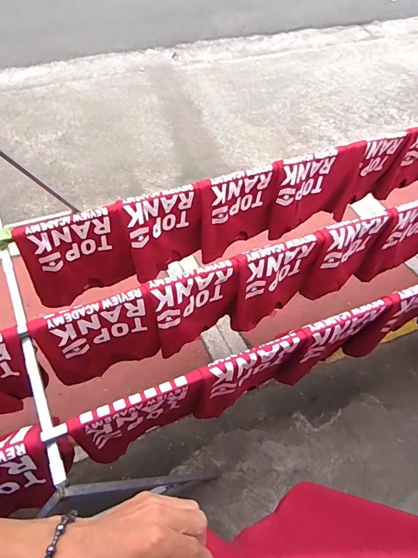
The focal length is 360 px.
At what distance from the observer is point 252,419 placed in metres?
1.42

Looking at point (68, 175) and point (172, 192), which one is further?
point (68, 175)

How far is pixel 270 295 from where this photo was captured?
3.835ft

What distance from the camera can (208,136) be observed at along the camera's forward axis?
2.46 metres

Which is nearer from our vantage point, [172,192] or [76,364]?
[76,364]

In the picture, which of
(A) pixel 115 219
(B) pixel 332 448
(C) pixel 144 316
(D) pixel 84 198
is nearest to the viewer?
(C) pixel 144 316

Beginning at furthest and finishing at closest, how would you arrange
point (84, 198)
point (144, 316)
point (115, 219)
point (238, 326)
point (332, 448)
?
point (84, 198) → point (332, 448) → point (238, 326) → point (115, 219) → point (144, 316)

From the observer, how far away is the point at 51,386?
4.382 feet

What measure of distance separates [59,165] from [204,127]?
0.97 m

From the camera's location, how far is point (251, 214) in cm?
138.0

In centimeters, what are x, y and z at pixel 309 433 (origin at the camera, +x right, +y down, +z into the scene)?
(38.5, 59.3, 137.1)

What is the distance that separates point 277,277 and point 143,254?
45.4cm

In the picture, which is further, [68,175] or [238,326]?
[68,175]

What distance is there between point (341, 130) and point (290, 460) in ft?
7.21

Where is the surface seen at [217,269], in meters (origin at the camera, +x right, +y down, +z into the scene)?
(0.021, -0.024, 0.971)

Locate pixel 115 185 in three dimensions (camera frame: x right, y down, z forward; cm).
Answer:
(-54.5, -53.9, 213.1)

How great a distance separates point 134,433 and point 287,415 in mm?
728

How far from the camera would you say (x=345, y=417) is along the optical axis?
145.0 centimetres

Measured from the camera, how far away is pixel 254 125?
2557 millimetres

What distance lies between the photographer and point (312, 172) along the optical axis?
4.430ft

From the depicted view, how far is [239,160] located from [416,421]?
1.73 metres

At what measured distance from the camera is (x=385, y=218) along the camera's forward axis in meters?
1.19

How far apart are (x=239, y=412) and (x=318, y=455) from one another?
0.34 metres
